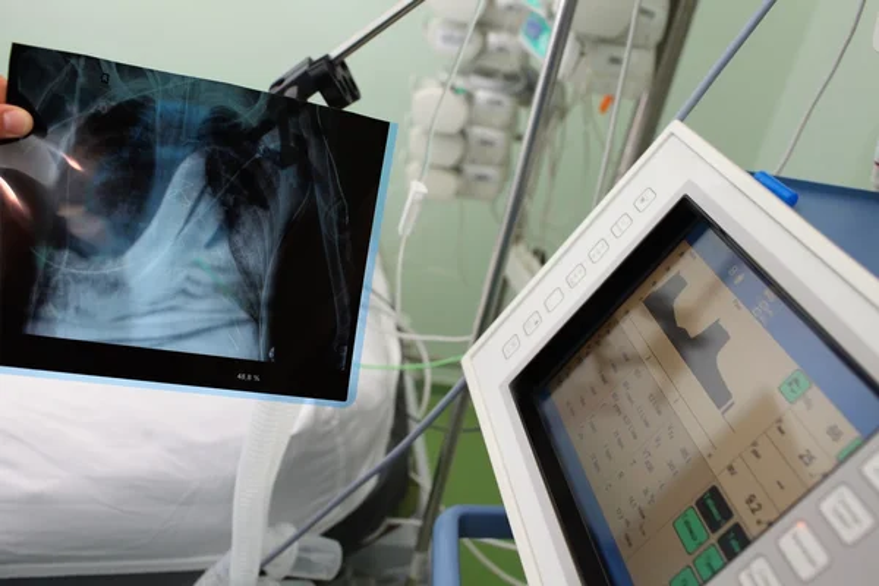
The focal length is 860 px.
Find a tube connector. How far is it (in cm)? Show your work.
Pixel: (412, 208)
Endpoints: (402, 236), (421, 182)
Size in the image = sqrt((421 - 402)^2 + (236 - 182)^2) = 57 px
Actual size ≈ 5.9 cm
Distance = focal length * actual size / size in the image = 860 * 5.9 / 57 = 89.0 cm
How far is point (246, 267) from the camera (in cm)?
66.7
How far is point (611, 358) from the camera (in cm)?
67.3
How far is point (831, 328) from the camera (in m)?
0.50
